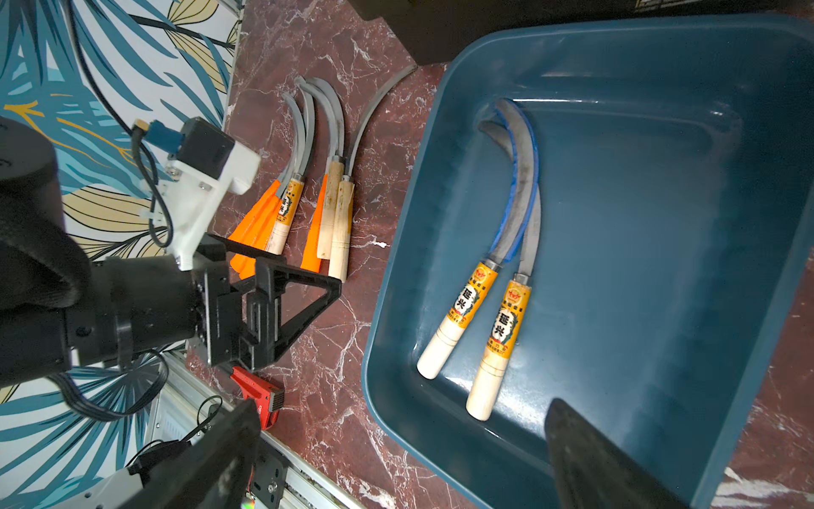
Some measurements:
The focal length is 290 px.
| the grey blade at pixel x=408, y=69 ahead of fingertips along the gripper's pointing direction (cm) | 36.8 |
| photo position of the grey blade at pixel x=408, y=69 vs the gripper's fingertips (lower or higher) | higher |
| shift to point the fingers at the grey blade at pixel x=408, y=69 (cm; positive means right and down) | [0.8, -11.8] |
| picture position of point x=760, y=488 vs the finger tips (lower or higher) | lower |
